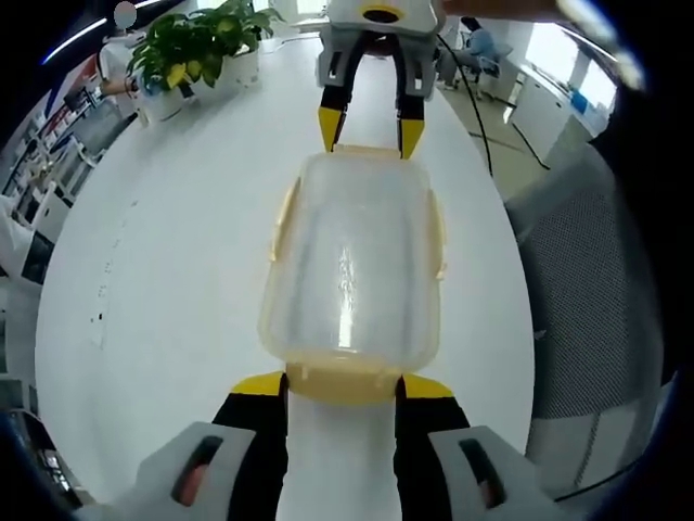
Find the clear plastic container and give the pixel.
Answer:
(352, 261)

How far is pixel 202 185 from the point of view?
277 millimetres

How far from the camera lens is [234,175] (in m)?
0.280

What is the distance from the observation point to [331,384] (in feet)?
0.369

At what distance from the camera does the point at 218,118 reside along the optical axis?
0.364 metres

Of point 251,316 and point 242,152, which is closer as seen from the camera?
point 251,316

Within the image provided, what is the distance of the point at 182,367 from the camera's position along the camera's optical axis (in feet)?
0.590

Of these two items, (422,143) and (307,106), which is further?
(307,106)

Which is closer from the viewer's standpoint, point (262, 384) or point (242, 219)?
point (262, 384)

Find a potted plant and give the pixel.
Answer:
(201, 43)

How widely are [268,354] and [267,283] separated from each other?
0.221ft

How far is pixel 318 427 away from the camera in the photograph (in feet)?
0.535

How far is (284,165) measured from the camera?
283 mm

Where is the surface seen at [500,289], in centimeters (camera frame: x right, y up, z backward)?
(17.4, -2.3, -21.1)

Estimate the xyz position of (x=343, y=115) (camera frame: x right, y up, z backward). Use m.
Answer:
(0.000, 0.131, -0.166)

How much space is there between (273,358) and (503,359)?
228 millimetres

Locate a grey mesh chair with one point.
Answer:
(591, 282)

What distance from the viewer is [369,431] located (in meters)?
0.161

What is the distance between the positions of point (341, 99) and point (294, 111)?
0.260m

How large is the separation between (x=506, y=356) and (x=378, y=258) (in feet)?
0.567
